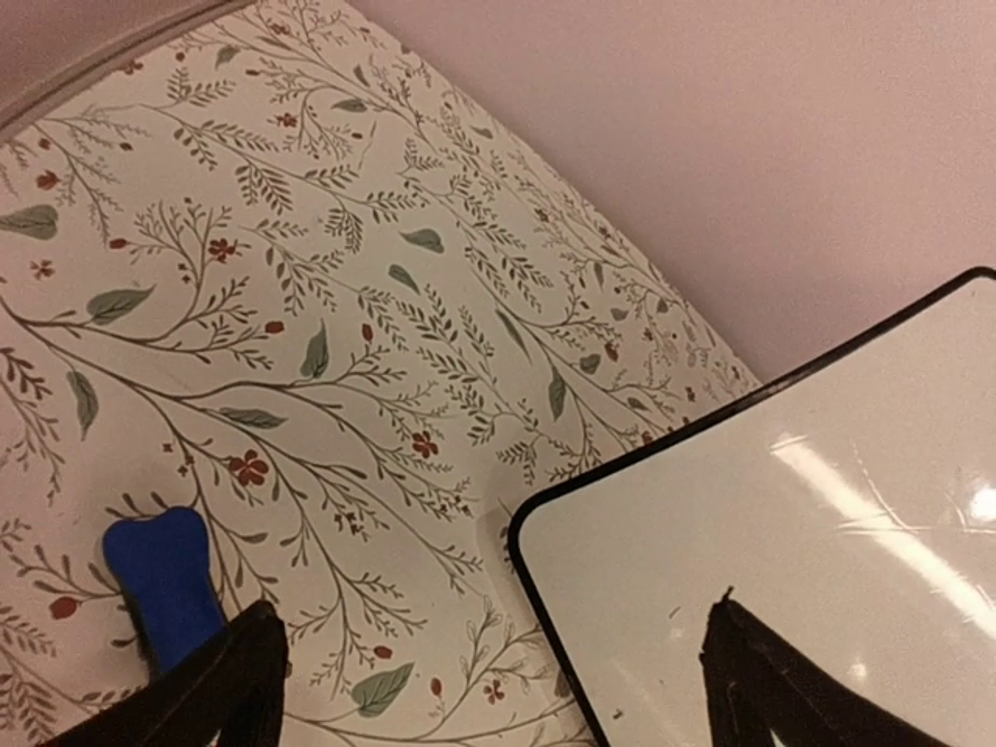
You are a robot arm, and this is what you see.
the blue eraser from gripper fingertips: 5 inches
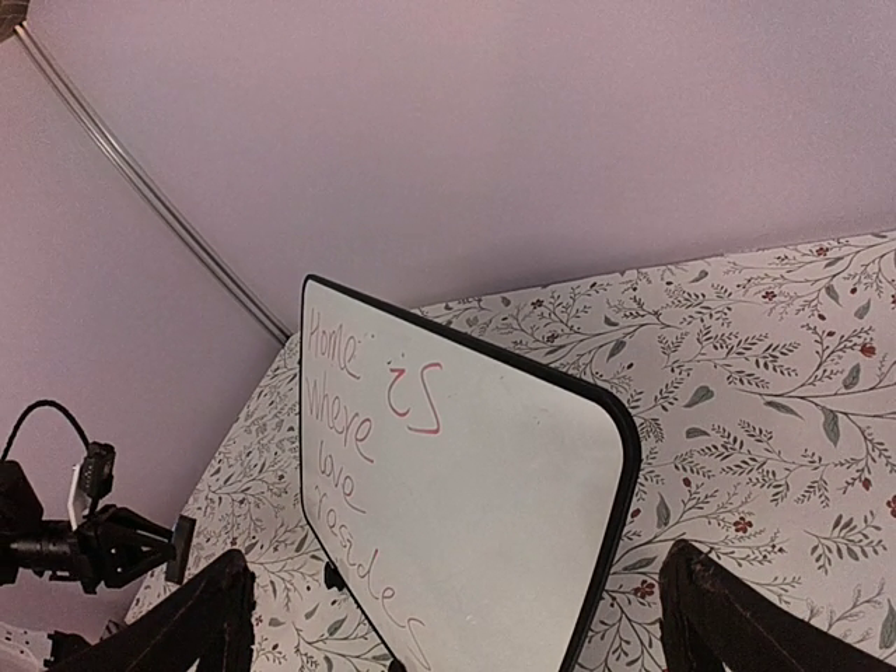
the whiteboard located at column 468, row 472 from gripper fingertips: 6 inches
